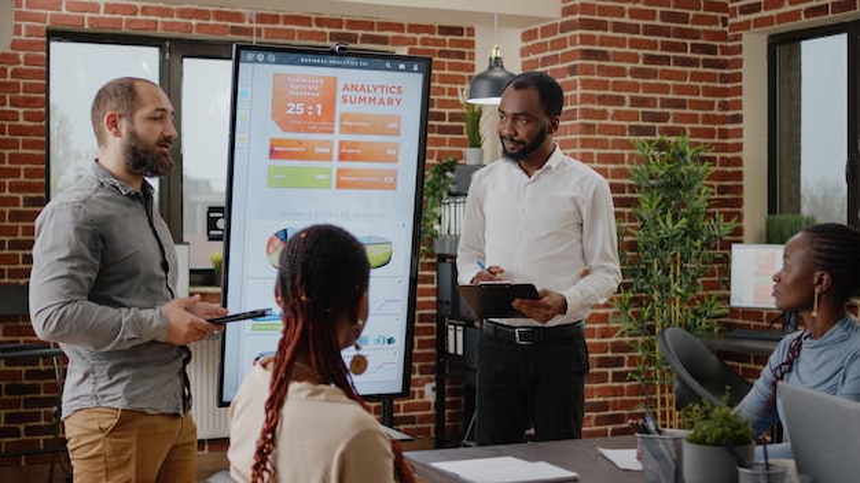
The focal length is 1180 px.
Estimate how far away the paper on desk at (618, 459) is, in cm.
278.9
